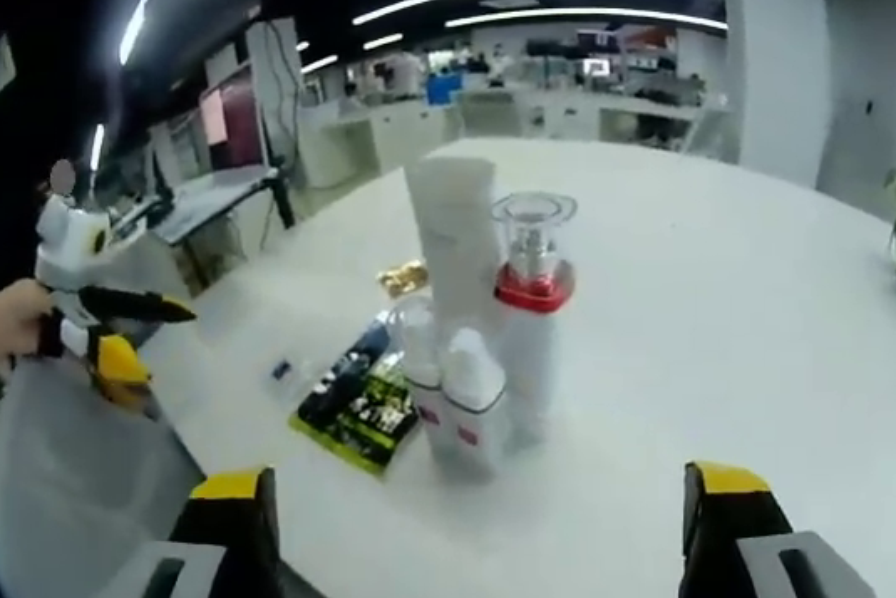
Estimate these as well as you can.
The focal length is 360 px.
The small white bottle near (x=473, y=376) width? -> 1.2 inches.
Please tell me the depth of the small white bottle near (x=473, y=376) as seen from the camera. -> 6.7 inches.
